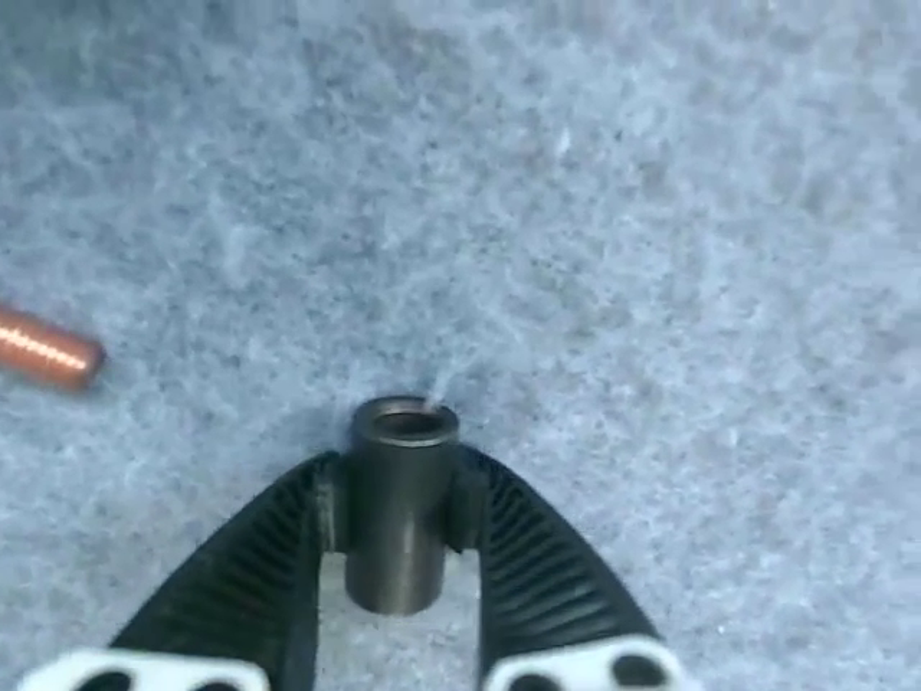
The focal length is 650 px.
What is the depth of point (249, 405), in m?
0.128
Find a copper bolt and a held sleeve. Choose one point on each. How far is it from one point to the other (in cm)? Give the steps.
Copper bolt: pixel (43, 350), depth ≈ 11.6 cm
Held sleeve: pixel (400, 547), depth ≈ 11.9 cm
Difference in the image plane ≈ 7.3 cm
Depth difference = 11.9 − 11.6 = 0.3 cm
Distance = √(difference in the image plane² + depth difference²) = √(7.3² + 0.3²) = 7.3 cm
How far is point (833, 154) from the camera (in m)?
0.113
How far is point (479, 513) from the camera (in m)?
0.114
